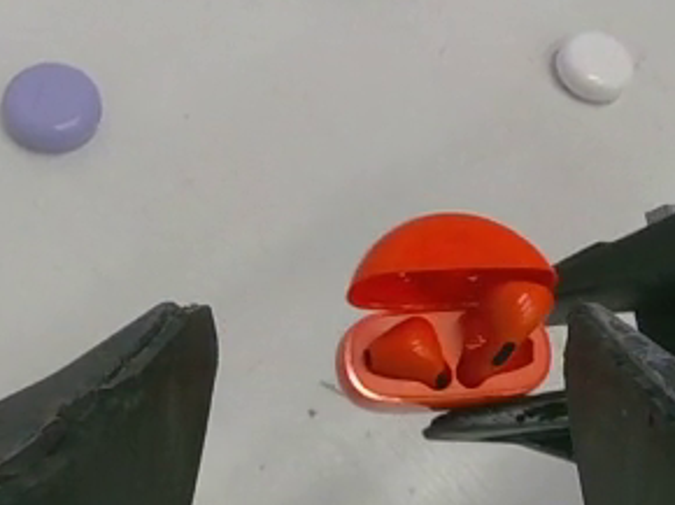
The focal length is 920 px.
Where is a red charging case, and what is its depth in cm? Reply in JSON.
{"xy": [431, 271], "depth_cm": 19.4}
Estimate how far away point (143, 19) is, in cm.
53.0
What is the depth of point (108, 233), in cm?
46.4
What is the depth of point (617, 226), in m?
0.535
